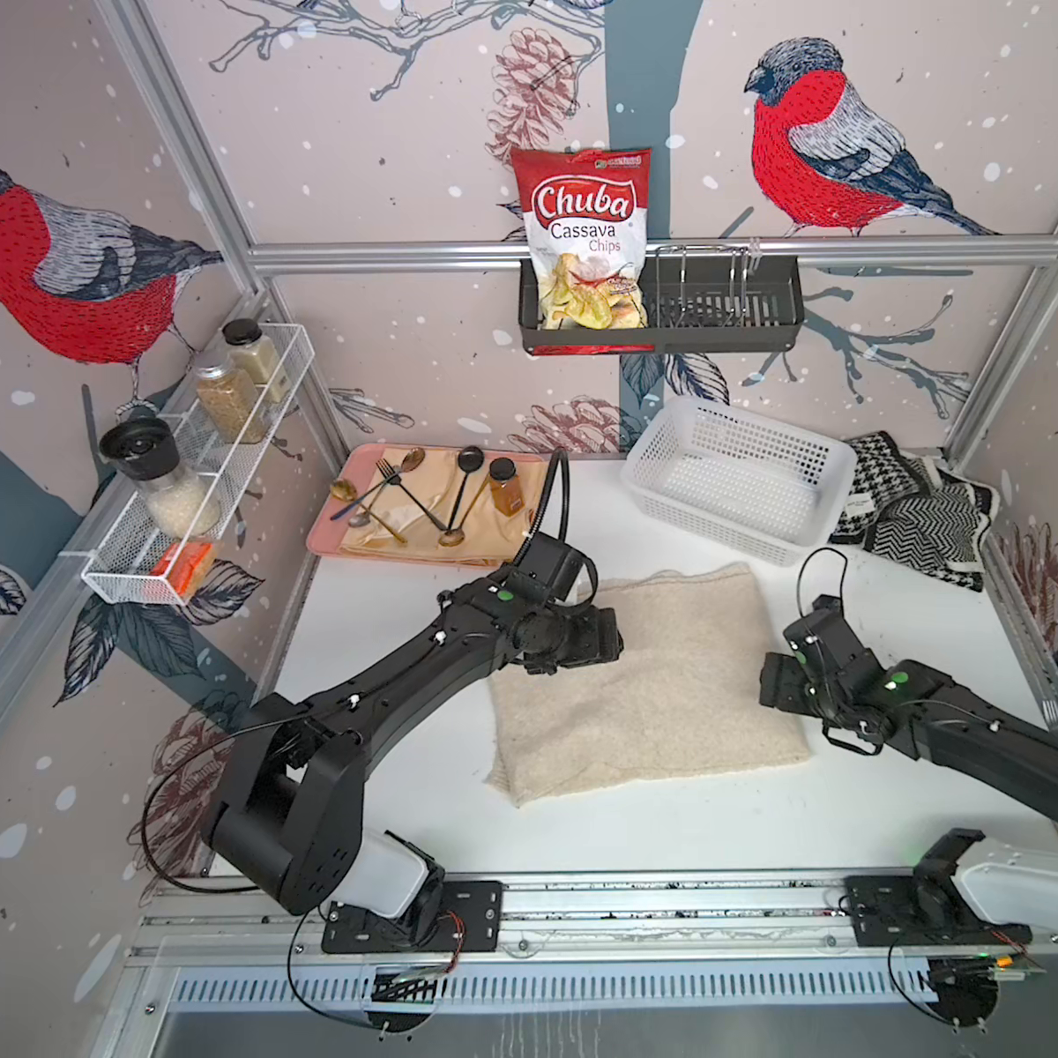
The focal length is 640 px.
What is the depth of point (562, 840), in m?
0.83
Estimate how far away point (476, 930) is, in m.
0.73
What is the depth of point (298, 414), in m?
1.13
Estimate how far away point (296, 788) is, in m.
0.48
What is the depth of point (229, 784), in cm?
44.5
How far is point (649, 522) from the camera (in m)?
1.11
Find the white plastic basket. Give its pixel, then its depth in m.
(737, 484), 1.189 m
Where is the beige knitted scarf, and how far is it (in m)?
(680, 695), 0.899 m
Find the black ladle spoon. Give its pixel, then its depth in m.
(471, 459), 1.211 m
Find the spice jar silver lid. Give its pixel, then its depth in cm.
(230, 398), 76.3 cm
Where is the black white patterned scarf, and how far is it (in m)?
(903, 506), 1.046 m
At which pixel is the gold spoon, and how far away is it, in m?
(343, 489), 1.163 m
